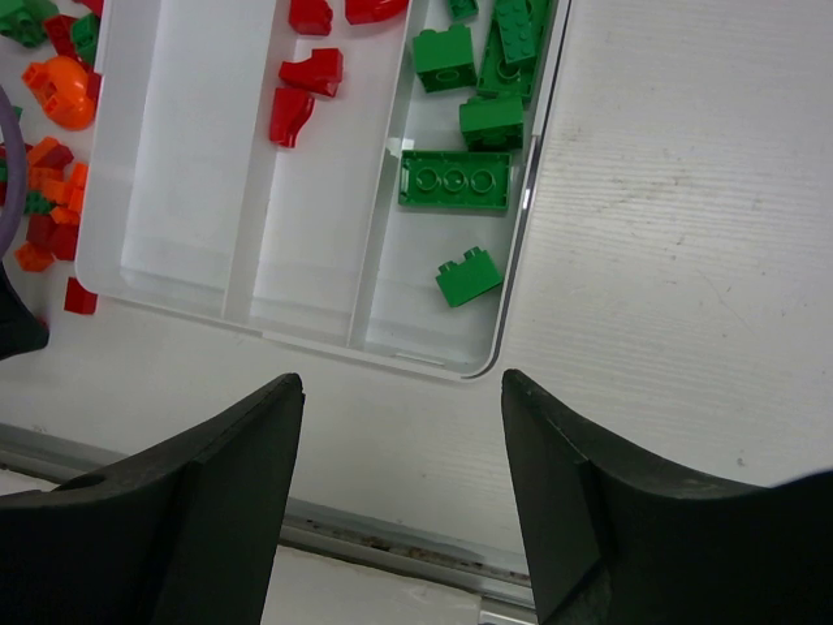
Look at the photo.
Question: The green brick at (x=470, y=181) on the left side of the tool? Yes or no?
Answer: No.

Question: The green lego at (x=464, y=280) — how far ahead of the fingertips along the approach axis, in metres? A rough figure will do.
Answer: Roughly 0.11 metres.

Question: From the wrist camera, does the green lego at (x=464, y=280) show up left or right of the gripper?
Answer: Right.

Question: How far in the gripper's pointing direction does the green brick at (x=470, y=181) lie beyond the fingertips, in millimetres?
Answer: Roughly 168 millimetres.

